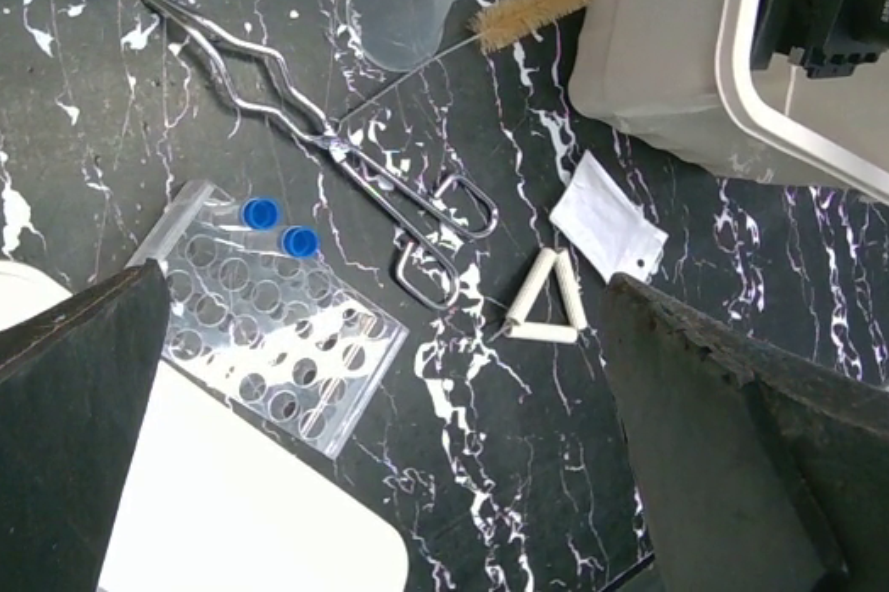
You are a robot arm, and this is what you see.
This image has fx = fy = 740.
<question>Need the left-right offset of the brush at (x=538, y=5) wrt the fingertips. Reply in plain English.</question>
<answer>My estimate is 9.4 cm to the right.</answer>
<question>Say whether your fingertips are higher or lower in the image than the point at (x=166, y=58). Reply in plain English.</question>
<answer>The fingertips are lower in the image.</answer>
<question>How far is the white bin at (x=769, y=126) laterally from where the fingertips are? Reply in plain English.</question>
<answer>My estimate is 18.8 cm to the right.</answer>
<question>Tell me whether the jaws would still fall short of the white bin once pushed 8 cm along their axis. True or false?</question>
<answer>true</answer>
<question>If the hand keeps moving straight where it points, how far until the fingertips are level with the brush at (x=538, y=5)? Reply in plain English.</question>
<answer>29.3 cm forward.</answer>
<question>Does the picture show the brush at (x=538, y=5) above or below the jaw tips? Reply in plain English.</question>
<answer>The brush at (x=538, y=5) appears above the jaw tips in the picture.</answer>
